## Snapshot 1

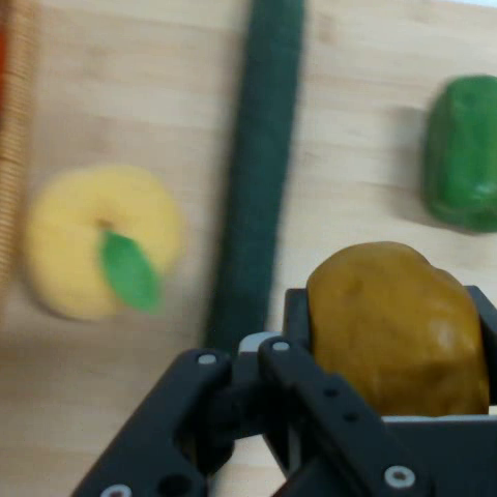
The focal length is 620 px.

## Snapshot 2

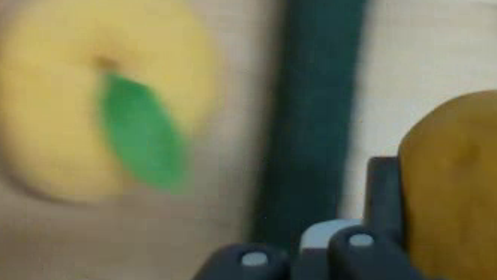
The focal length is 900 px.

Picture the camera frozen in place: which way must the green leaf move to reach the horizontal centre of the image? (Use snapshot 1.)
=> right
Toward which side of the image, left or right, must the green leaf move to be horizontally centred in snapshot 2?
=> right
